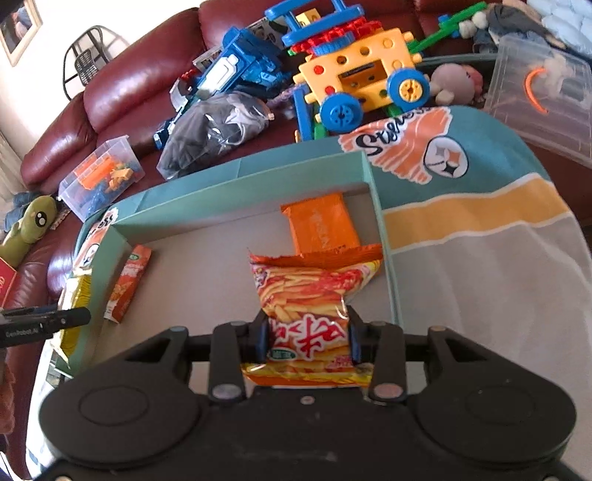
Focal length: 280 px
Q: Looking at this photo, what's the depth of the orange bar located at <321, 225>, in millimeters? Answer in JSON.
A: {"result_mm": 255}
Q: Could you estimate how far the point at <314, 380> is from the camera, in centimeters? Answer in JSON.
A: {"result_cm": 11.3}
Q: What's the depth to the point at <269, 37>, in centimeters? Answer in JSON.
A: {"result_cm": 62.2}
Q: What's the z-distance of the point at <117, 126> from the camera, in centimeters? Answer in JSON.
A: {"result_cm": 91.1}
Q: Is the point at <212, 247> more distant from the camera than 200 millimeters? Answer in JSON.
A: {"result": true}
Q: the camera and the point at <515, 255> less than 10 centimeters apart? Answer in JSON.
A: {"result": false}
